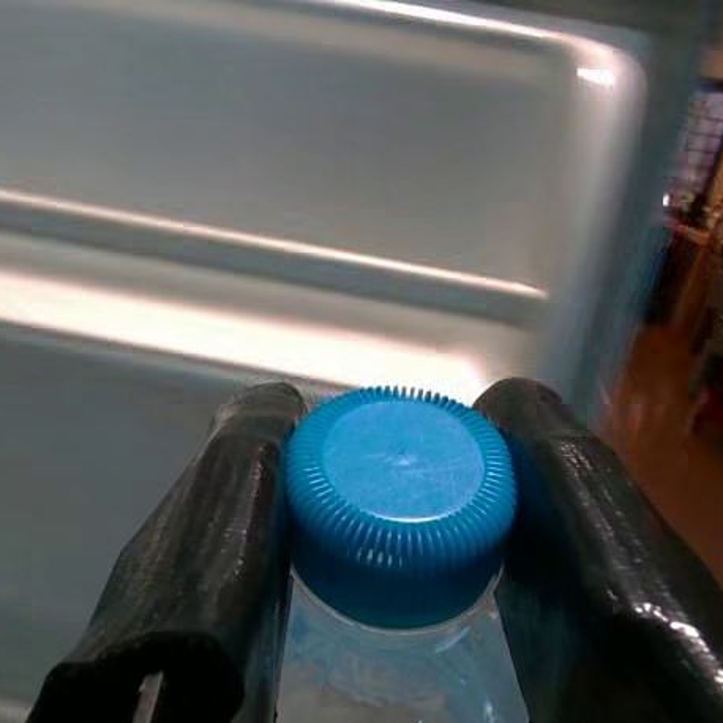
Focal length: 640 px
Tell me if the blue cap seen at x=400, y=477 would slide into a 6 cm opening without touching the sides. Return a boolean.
true
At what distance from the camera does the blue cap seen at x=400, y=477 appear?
75 mm or so.
